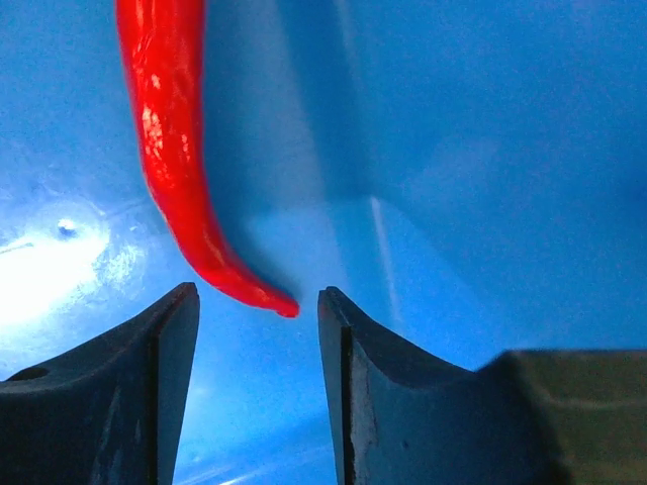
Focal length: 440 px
On which side, left or right, of the fingers is the red chilli at (x=161, y=24)? Answer: Left
How far must I push the gripper forward so the fingertips line up with the red chilli at (x=161, y=24)? A rough figure will do. Answer: 0.04 meters
